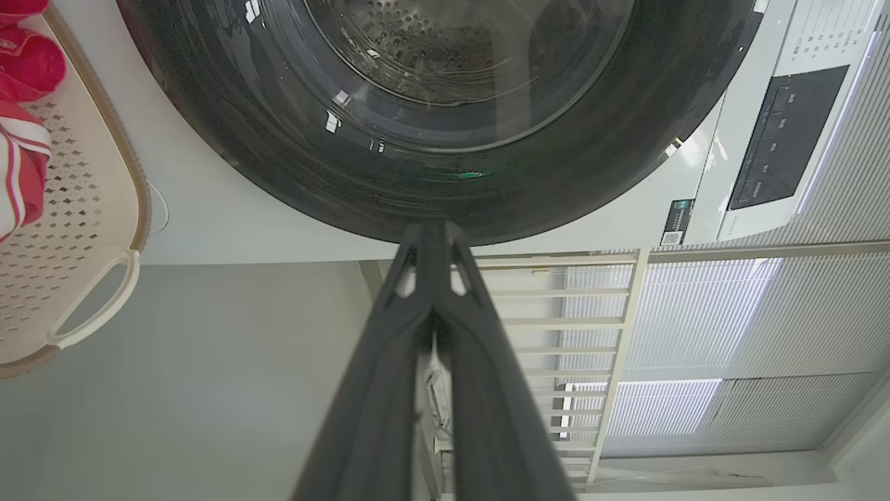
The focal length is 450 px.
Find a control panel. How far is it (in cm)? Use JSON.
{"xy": [786, 130], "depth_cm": 43.4}
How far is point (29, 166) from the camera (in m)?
0.333
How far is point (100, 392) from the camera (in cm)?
54.7
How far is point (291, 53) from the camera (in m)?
0.395
